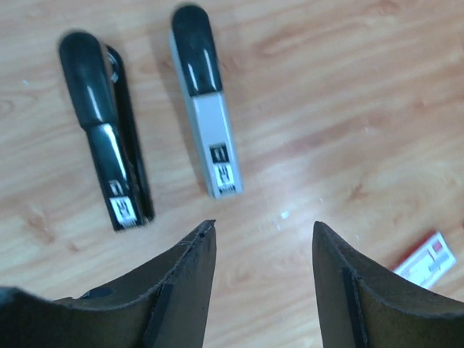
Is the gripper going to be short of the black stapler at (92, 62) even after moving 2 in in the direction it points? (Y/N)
Y
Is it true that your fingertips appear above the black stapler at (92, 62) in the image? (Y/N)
N
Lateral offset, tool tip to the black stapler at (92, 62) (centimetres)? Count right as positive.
-11.5
